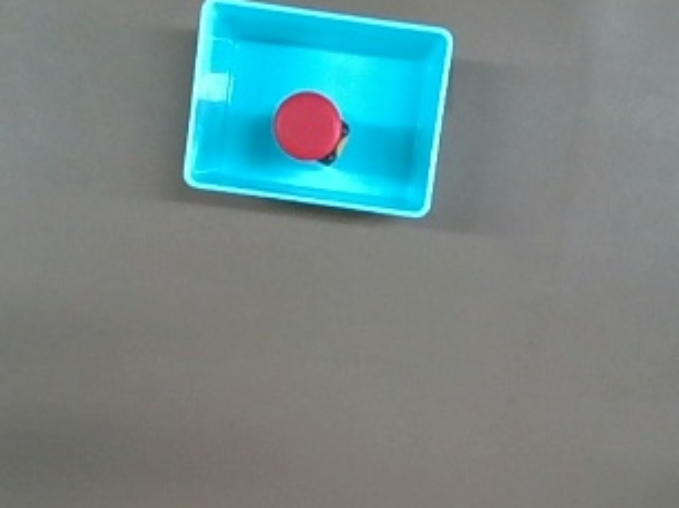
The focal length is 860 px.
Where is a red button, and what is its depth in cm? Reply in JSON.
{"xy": [309, 131], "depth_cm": 48.5}
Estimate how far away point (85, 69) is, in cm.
55.8
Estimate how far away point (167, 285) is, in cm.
57.5
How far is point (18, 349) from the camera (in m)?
0.580
